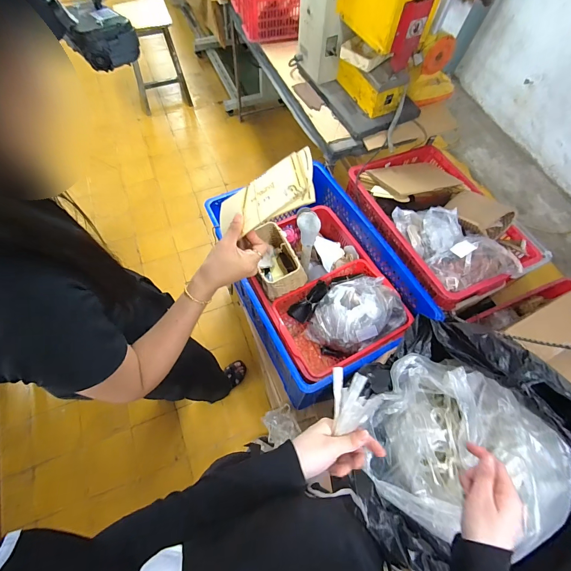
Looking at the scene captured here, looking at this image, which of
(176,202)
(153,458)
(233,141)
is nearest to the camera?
(153,458)

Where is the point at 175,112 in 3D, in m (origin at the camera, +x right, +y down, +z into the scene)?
(-0.770, -1.207, 2.158)

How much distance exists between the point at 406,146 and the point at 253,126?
1205 millimetres

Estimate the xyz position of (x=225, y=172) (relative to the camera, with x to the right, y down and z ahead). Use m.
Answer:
(-0.370, -0.696, 1.928)

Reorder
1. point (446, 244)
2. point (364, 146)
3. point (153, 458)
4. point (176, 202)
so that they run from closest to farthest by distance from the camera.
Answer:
point (446, 244) < point (364, 146) < point (153, 458) < point (176, 202)

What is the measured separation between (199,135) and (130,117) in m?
0.467

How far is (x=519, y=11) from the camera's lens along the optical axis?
190.0 cm

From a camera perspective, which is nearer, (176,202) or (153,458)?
(153,458)

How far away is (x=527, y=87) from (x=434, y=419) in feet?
7.868

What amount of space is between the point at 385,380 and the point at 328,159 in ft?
2.746

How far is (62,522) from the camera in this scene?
1184 millimetres

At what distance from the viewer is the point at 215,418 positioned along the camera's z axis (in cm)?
139.0

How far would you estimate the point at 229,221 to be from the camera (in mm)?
497

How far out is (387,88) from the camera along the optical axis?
1.066 m

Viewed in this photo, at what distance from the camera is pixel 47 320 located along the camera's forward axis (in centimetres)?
34.4

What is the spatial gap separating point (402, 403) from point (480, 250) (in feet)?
1.939

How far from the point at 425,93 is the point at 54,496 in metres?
2.099

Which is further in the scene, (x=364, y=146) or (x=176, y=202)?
(x=176, y=202)

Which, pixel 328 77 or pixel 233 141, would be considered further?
pixel 233 141

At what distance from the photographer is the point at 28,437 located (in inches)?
49.89

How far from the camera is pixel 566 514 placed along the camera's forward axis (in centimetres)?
58.2

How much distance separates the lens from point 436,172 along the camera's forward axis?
3.942 feet

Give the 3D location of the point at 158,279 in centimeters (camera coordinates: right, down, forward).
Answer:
(-70.7, -3.4, 172.9)
